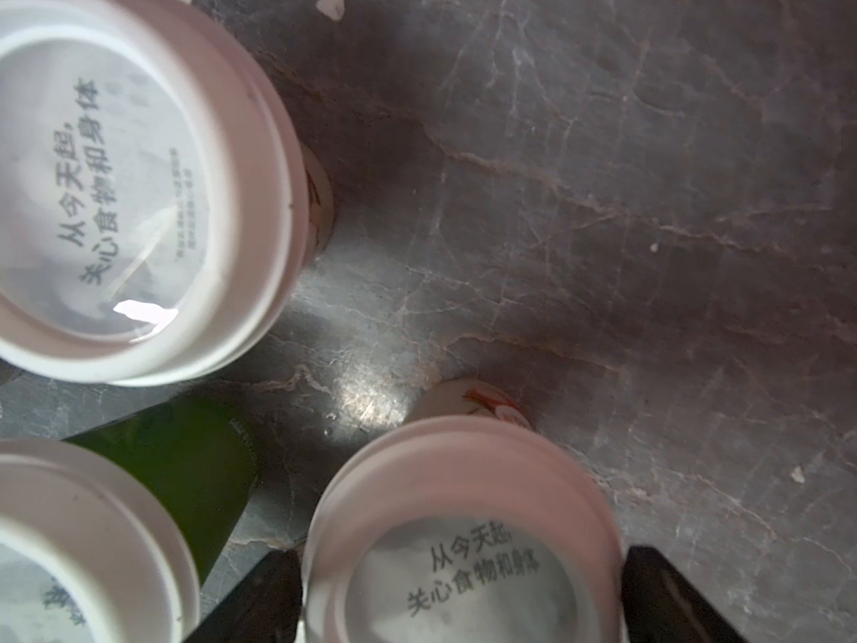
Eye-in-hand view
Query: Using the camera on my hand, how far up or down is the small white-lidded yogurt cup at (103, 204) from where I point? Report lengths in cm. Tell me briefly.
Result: Just 6.5 centimetres up.
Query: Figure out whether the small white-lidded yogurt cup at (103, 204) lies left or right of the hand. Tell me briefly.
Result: The answer is left.
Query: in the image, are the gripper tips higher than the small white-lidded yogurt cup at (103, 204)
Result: No.
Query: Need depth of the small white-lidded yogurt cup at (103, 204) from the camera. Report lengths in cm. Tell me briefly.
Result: It's about 9.4 centimetres away.
